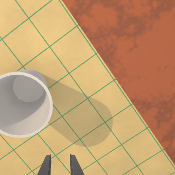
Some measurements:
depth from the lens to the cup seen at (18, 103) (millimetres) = 289
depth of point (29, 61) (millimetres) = 295
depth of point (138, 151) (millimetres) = 351
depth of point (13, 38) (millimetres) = 284
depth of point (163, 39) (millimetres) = 314
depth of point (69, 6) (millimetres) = 286
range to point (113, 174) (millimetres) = 355
